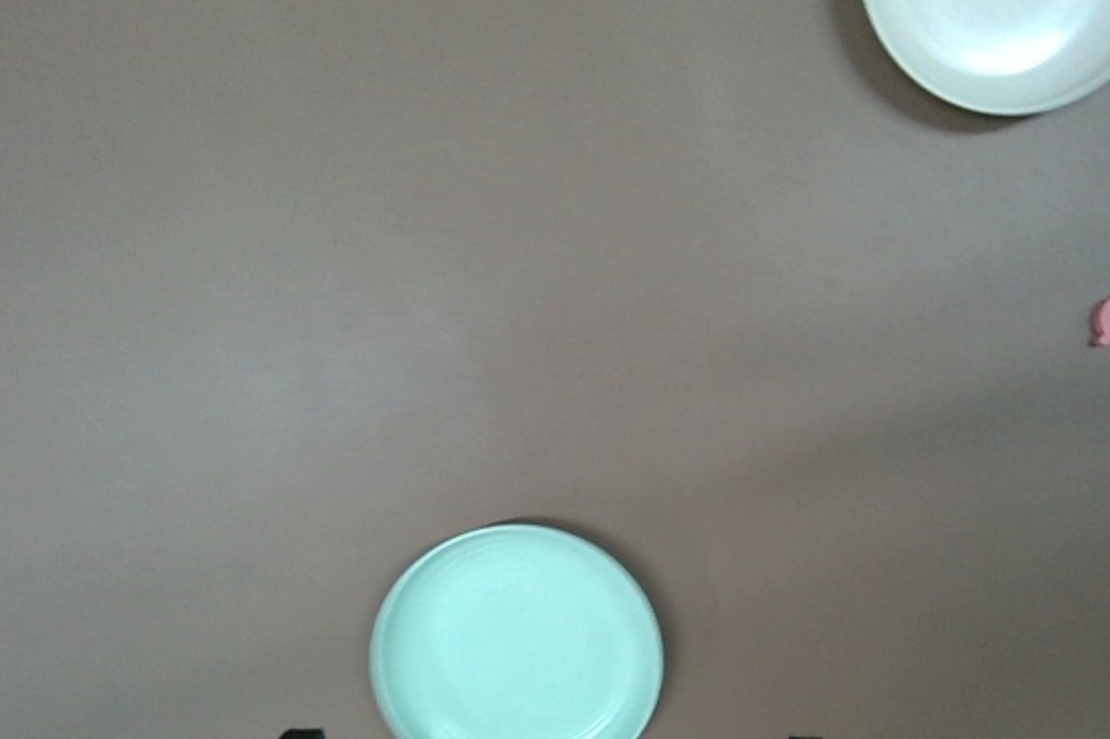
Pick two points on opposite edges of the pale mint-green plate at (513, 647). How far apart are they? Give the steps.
Actual span: about 20.3 cm
Edges: (371, 660), (662, 660)
Span in the image = 662 - 371 = 291 px
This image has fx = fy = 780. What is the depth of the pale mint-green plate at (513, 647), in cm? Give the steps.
Depth = focal length * actual span / span in the image = 780 * 20.3 / 291 = 54.4 cm
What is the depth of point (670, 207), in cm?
52.1
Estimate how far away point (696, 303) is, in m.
0.53
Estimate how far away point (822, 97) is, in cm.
51.2
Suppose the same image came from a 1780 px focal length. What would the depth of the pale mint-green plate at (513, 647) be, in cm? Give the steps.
Depth = focal length * actual span / span in the image = 1780 * 20.3 / 291 = 124.2 cm
